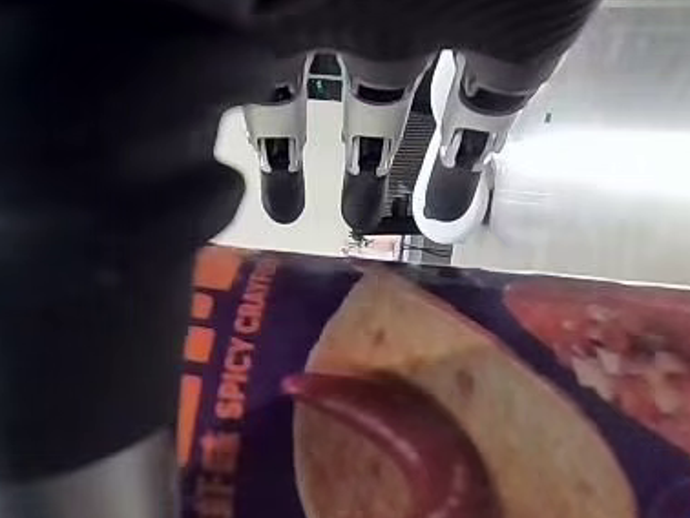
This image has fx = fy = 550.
### The point at (183, 320): more than 10 cm from the lens or not? Return a boolean.
False

### What's the distance from my viewpoint to the point at (272, 418) (cm)? Digits only.
7.8

### Which is closest to the camera between the point at (59, 506) and the point at (376, 281)?
point at (59, 506)

### Give me the depth of the point at (148, 504). Answer in cm. Digits only.
6.1

### At what distance from the camera does the point at (519, 347) appear (cm)? Digits only.
8.5

### Compute the depth of the point at (592, 469) in camera coordinates. Answer in cm. Digits only.
7.8

